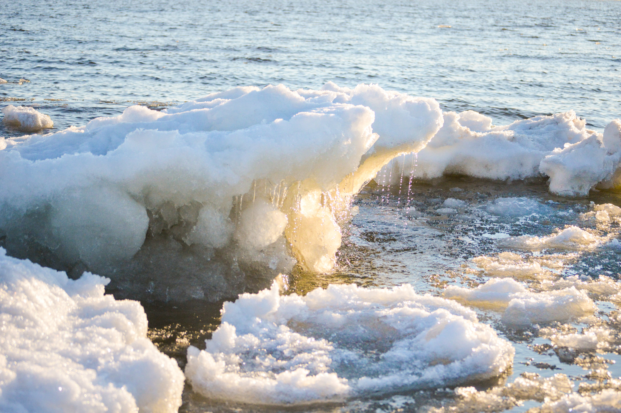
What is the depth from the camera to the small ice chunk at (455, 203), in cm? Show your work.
Edge pixels: (443, 202), (466, 205)
Physical span across the view ≈ 28.7 cm
Span in the image = √((466 − 443)² + (205 − 202)²) = 23 px
Focal length ≈ 540 px
Distance = focal length × physical span / span in the image = 540 × 28.7 / 23 = 673.8 cm
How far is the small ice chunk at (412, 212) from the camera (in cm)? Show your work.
Edge pixels: (403, 211), (423, 213)
Physical span across the view ≈ 23.7 cm
Span in the image = √((423 − 403)² + (213 − 211)²) = 20 px
Distance = focal length × physical span / span in the image = 540 × 23.7 / 20 = 639.9 cm
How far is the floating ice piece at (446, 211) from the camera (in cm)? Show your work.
Edge pixels: (436, 211), (457, 211)
Physical span across the view ≈ 25.8 cm
Span in the image = 457 − 436 = 21 px
Distance = focal length × physical span / span in the image = 540 × 25.8 / 21 = 663.4 cm
